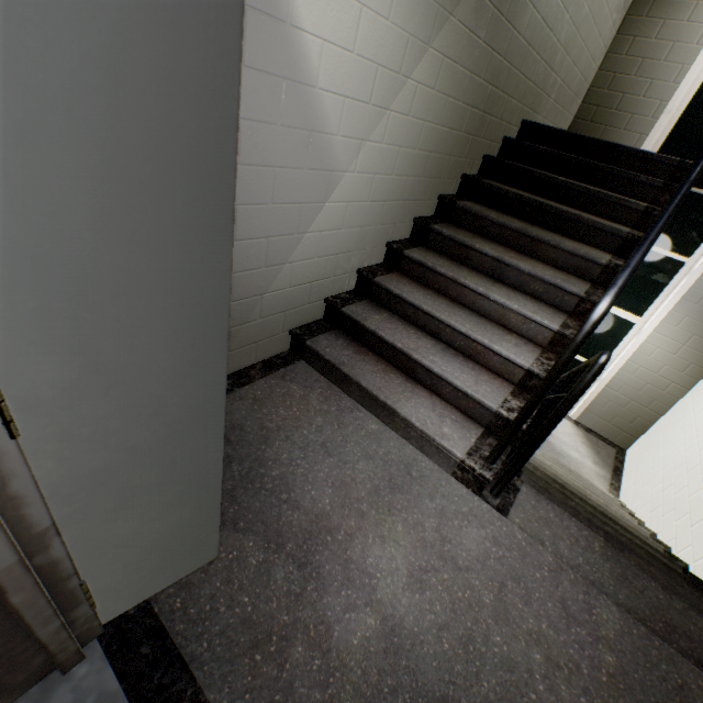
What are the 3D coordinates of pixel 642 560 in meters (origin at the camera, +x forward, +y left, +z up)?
(1.99, -1.64, -1.18)

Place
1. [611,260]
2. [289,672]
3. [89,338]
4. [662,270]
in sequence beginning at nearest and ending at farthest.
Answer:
1. [89,338]
2. [289,672]
3. [611,260]
4. [662,270]

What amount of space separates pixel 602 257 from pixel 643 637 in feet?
7.01

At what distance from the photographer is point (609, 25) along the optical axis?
12.5 ft

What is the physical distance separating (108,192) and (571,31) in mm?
4481

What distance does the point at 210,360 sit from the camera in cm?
77

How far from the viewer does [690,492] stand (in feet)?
10.6

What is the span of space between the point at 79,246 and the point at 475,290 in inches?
89.7

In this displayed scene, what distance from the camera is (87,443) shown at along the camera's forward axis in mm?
694

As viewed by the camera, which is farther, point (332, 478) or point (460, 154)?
point (460, 154)

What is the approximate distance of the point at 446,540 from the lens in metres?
1.61

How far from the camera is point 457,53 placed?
2.17 m

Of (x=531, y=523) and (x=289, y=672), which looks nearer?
(x=289, y=672)

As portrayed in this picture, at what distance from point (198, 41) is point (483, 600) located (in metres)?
1.89

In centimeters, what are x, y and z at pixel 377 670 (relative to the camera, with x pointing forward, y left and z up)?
(118, -9, -107)

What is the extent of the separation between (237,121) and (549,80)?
4219 millimetres

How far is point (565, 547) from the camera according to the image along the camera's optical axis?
1.73m

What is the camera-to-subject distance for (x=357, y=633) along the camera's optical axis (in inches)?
49.3

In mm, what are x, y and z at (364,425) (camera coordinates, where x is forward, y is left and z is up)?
(2072, -74, -437)

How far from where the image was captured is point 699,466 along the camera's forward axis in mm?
3379

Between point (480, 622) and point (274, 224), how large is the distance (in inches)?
77.9

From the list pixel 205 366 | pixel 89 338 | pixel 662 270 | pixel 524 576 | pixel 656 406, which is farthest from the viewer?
pixel 656 406

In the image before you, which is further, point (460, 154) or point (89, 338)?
point (460, 154)
